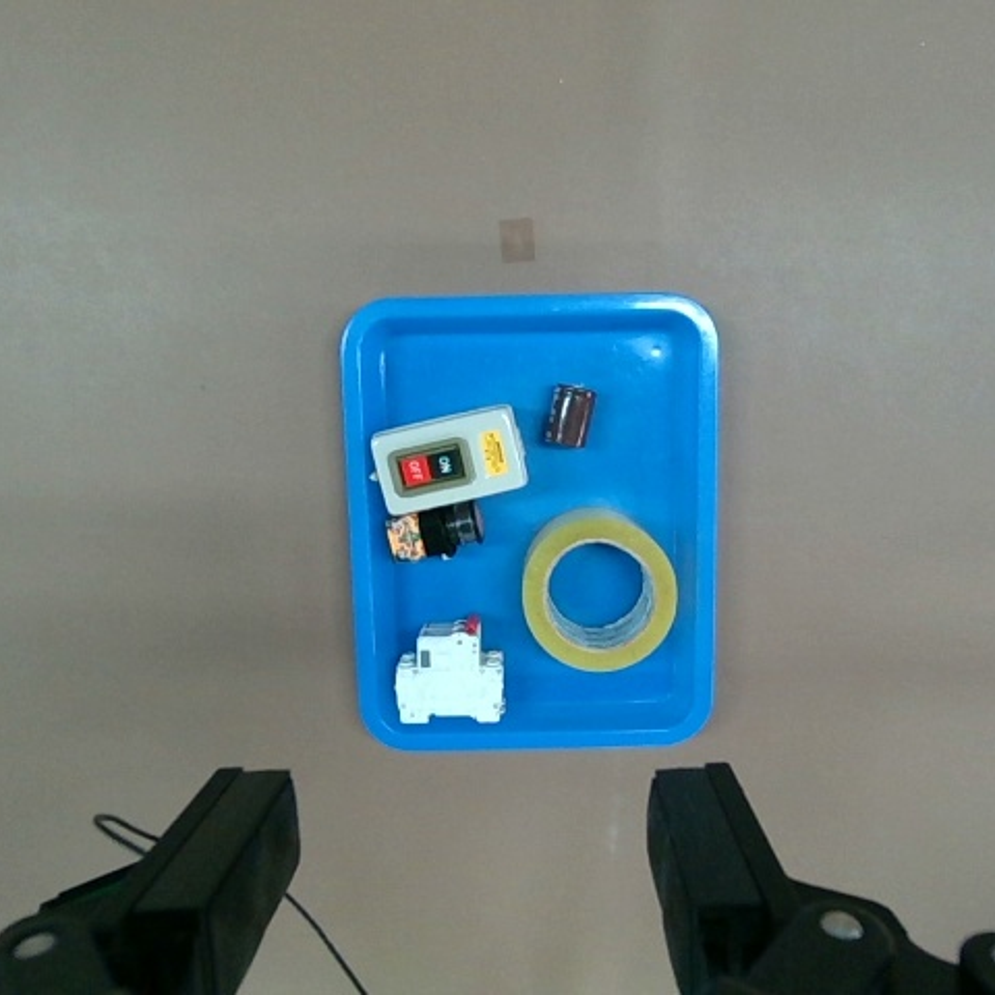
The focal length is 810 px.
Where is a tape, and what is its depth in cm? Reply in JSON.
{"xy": [589, 647], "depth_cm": 57.9}
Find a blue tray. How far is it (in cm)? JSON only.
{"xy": [423, 357], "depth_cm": 58.7}
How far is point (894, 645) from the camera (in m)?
0.624
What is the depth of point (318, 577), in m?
0.613
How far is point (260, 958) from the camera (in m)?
0.664
